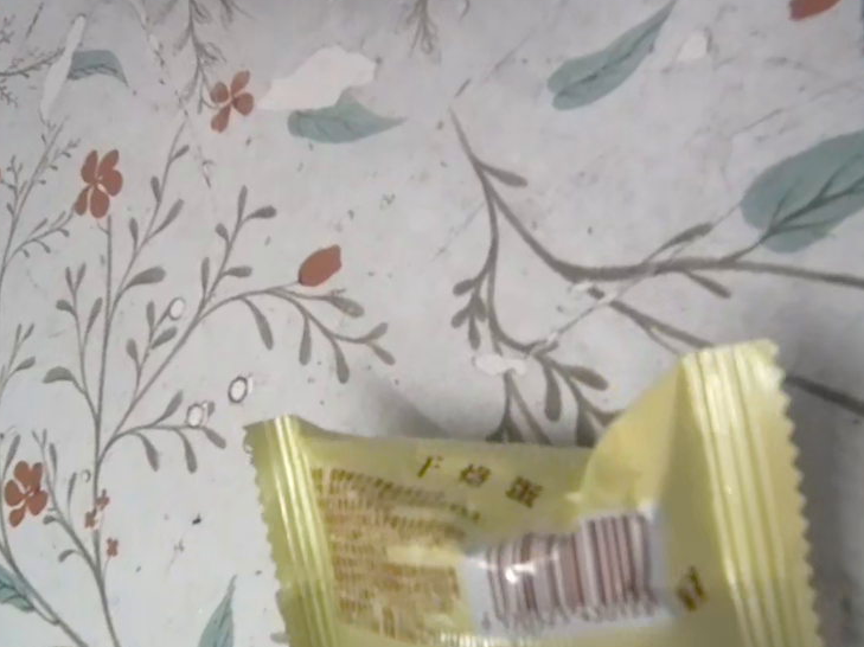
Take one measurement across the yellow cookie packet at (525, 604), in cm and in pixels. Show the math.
Actual size ≈ 7.6 cm
Edges: (290, 642), (808, 559)
Size in pixels = √((808 − 290)² + (642 − 559)²) = 525 px
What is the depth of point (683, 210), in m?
0.134
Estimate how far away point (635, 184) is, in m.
0.140
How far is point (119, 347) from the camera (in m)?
0.196
